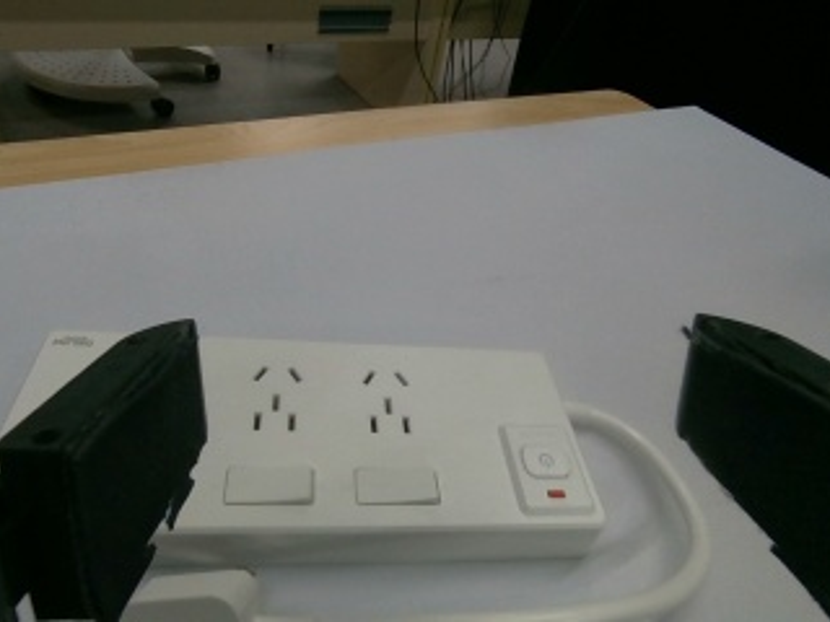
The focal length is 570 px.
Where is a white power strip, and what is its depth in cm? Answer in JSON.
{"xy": [390, 454], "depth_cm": 20.9}
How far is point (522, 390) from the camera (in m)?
0.243
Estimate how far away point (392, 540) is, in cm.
19.2
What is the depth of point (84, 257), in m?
0.298
